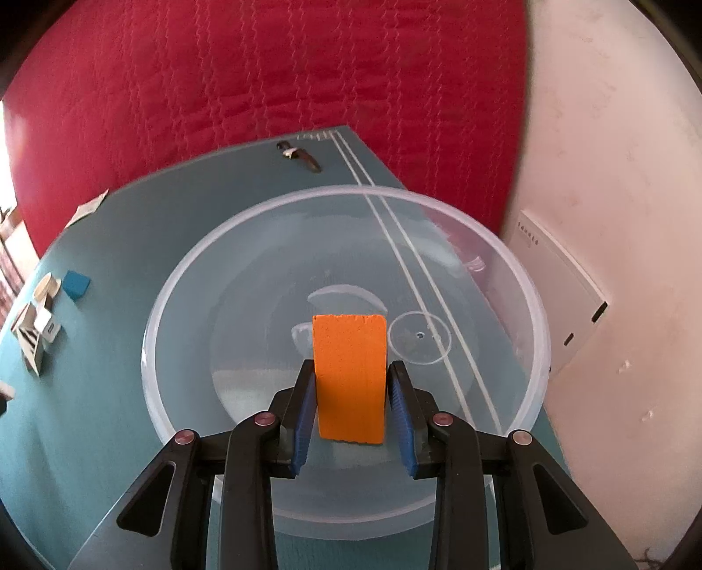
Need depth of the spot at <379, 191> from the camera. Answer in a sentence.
From the viewpoint of this photo, the spot at <379, 191> is 7.9in away.
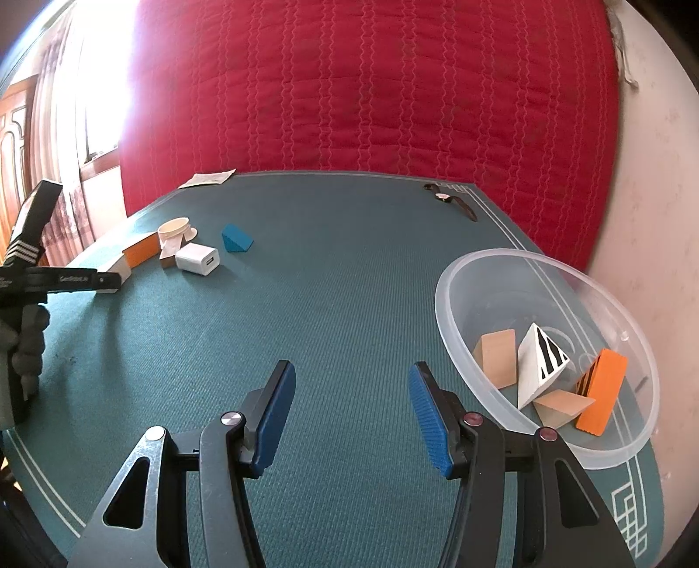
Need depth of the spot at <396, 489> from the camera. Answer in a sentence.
From the viewpoint of this photo, the spot at <396, 489> is 4.4in away.
